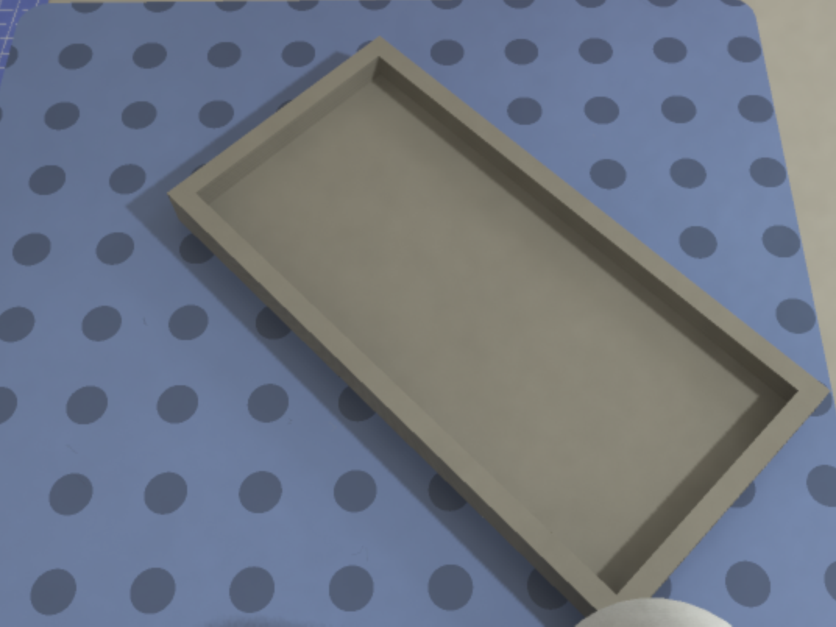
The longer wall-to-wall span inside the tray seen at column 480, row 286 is 0.235 m.
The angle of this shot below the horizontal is 63°.
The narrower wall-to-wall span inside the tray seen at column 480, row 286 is 0.106 m.
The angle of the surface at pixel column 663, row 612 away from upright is 29°.
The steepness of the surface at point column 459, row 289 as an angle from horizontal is 0°.
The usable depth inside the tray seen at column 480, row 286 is 0.013 m.
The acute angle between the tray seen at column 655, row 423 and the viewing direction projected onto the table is 40°.
